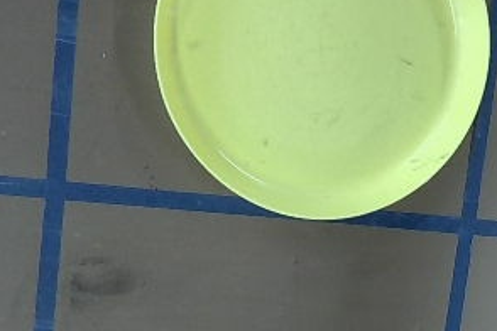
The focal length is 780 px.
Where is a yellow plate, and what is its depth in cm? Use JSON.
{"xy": [320, 24], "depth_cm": 42.6}
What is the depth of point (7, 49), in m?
0.39
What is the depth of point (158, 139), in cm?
41.9
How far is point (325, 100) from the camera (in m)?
0.43
